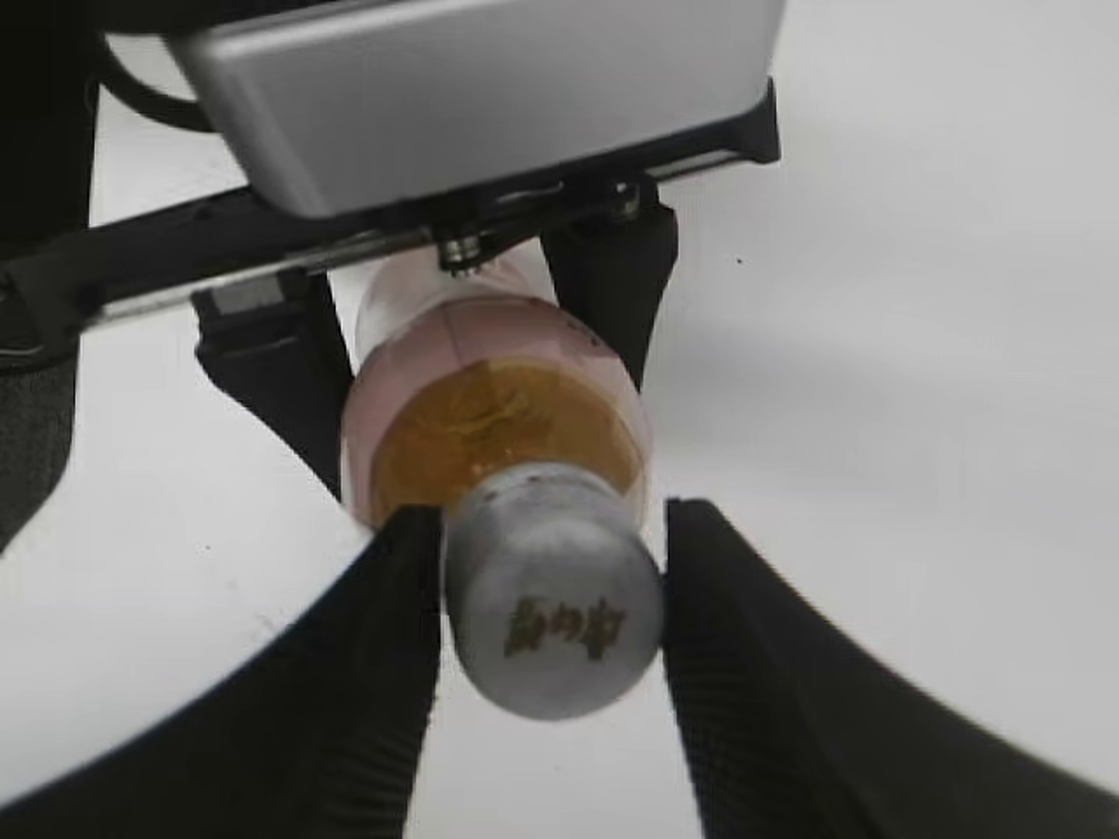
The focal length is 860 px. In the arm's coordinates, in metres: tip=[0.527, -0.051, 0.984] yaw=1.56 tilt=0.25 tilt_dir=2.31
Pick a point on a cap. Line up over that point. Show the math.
Cap: at (555, 595)
Spot straight below the gripper: (555, 567)
Error right in the image ≈ -0.002 m
Error up in the image ≈ 0.002 m
Image right, in the arm's axes = (cos(yaw), sin(yaw)) = (cos(1.56), sin(1.56)) = (0.011, 1.000)
Image up, in the arm's axes = (-sin(yaw), cos(yaw)) = (-1.000, 0.011)
Move = error right × image right + error up × image up = -0.002 × (0.011, 1.000) + 0.002 × (-1.000, 0.011) = (-0.002, -0.002) m
Goal = tip + move = (0.527, -0.051) + (-0.002, -0.002) = (0.525, -0.053) m
Length of the move = √((-0.002)² + (-0.002)²) = 0.003 m
Lined up before the move (within 0.02 m)? 0.003 < 0.02, so yes
